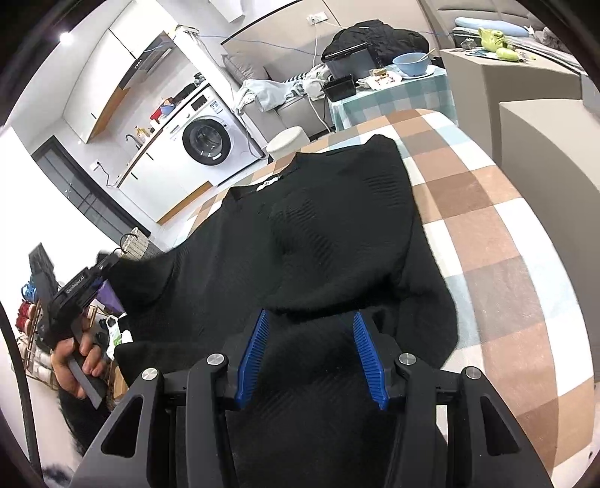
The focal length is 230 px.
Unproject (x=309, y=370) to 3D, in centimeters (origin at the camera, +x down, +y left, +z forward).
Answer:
(9.7, 0.0, 18.3)

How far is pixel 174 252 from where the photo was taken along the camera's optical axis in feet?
1.695

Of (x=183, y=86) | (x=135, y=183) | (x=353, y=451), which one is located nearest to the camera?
(x=353, y=451)

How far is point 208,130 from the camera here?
6.338 feet

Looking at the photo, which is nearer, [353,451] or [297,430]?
[353,451]

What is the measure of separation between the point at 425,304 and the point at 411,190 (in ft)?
0.511

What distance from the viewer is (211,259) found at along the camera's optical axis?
0.408 metres

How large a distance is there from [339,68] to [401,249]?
4.367 feet

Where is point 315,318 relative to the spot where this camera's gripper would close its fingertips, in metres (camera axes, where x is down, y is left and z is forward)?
(0.019, -0.004, 0.079)

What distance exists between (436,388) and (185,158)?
9.370ft

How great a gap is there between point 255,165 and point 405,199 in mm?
2214

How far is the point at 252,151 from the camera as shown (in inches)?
84.18

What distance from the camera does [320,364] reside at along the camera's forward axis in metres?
0.181

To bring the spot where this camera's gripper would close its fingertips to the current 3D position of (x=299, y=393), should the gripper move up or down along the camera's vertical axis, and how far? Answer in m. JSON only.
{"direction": "down", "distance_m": 0.085}

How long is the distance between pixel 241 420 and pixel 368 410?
0.128 m

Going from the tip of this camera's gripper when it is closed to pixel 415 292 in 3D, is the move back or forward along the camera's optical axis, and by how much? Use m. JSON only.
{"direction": "forward", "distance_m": 0.038}

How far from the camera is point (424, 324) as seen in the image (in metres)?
0.148

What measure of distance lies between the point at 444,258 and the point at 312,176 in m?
0.277

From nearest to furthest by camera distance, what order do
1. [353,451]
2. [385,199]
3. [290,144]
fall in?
[353,451], [385,199], [290,144]

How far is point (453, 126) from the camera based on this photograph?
0.970 ft

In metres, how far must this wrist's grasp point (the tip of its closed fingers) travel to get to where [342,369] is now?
0.078

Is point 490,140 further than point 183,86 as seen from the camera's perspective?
No

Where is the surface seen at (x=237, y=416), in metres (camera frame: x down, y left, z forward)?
(0.162, 0.074, 0.188)

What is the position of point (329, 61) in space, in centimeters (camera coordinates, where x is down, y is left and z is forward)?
(-114.3, -11.7, 97.3)

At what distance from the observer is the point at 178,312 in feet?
1.188

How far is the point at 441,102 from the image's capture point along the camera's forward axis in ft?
2.656

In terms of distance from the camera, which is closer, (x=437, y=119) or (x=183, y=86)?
(x=437, y=119)
